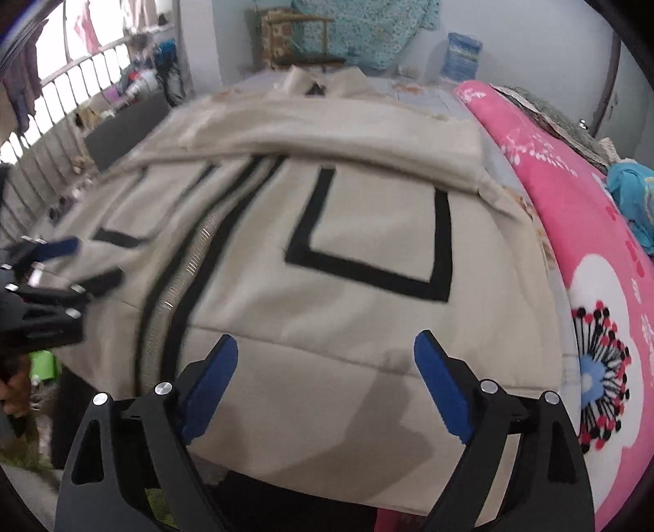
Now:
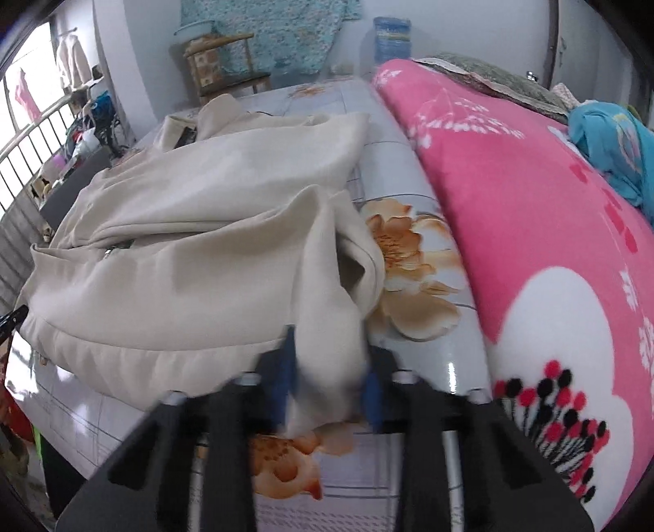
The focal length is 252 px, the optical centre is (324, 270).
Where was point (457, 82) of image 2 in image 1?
[528, 117]
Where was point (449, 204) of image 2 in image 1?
[537, 205]
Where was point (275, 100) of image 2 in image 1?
[382, 87]
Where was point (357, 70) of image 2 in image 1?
[422, 76]
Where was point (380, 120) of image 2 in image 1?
[482, 133]
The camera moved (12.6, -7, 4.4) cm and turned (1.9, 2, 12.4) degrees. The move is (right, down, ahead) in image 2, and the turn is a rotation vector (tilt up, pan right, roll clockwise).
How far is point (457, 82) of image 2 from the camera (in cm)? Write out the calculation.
Same point in image 1: (528, 117)
Lens distortion: too large to triangulate
Estimated depth ≈ 37.3 cm
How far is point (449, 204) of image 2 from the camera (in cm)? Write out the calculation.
Same point in image 1: (537, 205)
Lens distortion: too large to triangulate
Estimated depth ≈ 19.1 cm
